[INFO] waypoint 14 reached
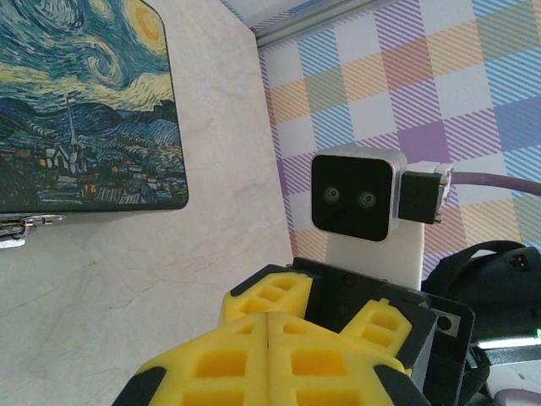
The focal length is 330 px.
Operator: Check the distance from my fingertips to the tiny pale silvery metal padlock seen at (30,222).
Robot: 155 mm
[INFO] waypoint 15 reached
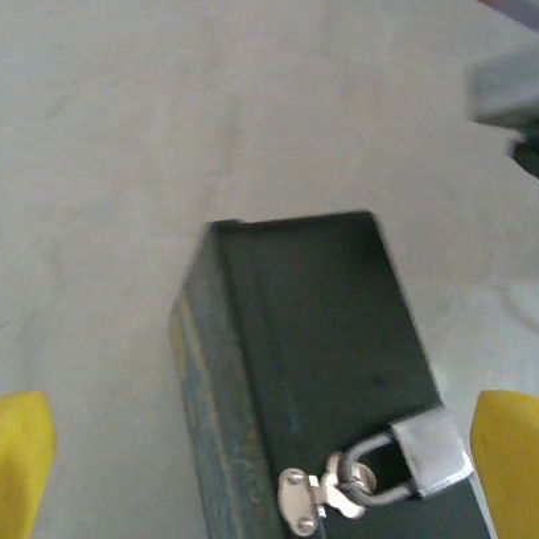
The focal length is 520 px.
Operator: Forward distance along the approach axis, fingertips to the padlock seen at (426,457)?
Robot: 71 mm
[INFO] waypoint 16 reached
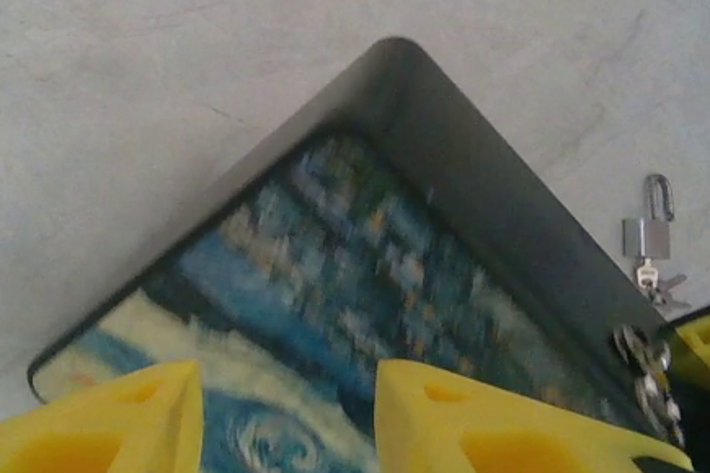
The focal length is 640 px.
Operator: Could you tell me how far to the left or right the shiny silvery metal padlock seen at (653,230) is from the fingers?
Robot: 262 mm to the right
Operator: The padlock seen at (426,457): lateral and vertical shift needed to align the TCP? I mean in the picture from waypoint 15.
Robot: 64 mm to the right and 97 mm down
